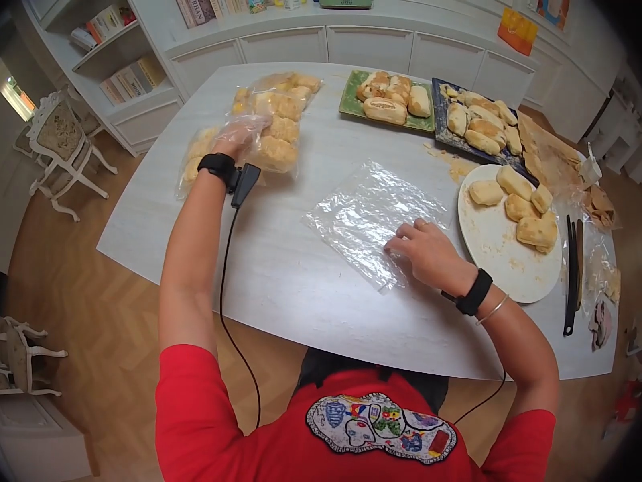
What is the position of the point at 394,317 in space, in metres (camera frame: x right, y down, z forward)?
(0.121, 0.123, 0.371)

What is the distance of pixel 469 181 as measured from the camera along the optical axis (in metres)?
0.432

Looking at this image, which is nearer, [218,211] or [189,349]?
[189,349]

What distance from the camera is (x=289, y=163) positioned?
1.334 feet

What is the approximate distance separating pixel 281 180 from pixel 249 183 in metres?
0.111

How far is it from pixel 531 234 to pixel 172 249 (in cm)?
62.2

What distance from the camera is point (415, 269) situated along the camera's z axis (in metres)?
0.334

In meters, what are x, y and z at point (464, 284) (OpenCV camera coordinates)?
(0.184, 0.054, 0.272)

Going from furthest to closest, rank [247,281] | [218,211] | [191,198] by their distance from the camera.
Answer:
[247,281] → [218,211] → [191,198]

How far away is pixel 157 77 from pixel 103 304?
1.712 meters

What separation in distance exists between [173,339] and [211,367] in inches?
2.12

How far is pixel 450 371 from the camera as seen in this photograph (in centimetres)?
32.5

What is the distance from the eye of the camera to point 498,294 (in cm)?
25.2

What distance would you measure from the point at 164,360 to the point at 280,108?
43.0cm

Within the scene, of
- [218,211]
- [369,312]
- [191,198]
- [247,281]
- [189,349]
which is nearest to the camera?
[189,349]

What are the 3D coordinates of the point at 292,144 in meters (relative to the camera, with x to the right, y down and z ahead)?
(-0.048, -0.169, 0.407)

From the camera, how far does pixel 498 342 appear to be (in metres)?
0.237

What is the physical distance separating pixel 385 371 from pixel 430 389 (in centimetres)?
16.4

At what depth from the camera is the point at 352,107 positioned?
53.8cm

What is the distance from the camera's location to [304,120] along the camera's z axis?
21.59 inches

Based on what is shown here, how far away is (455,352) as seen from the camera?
0.339 m

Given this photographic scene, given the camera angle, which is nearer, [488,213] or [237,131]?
[237,131]

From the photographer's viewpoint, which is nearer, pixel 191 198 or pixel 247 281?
pixel 191 198
